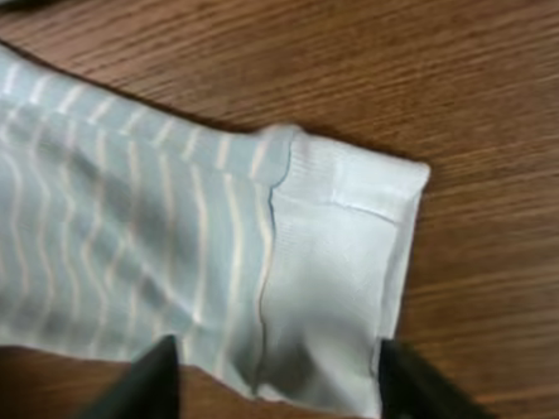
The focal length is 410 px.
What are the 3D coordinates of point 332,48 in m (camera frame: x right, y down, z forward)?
(0.014, -0.042, 0.107)

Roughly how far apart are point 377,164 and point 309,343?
0.056m

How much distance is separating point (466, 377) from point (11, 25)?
0.172m

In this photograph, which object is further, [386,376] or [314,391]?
[314,391]

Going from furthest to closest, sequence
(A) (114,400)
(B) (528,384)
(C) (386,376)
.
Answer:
(B) (528,384) → (C) (386,376) → (A) (114,400)

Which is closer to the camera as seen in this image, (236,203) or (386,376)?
(386,376)

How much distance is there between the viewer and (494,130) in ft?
0.334

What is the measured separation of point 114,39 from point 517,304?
0.446 feet

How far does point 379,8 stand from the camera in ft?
0.338

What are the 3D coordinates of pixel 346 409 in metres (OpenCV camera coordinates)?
(0.020, 0.060, 0.122)

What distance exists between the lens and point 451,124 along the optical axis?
10.4 cm

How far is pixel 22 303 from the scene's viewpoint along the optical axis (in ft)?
0.471

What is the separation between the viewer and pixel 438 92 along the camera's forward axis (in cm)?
10.3

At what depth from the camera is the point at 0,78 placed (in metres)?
0.131

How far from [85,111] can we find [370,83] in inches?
3.34

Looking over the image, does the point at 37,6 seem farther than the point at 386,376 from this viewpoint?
Yes

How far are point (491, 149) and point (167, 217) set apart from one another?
0.306ft

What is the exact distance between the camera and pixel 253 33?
0.111m

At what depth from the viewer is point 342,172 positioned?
11.0 cm

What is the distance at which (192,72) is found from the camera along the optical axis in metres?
0.117

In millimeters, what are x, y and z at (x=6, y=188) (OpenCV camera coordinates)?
(-91, -7, 137)

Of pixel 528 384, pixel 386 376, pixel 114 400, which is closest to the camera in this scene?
pixel 114 400

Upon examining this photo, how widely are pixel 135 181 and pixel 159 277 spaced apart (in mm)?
31
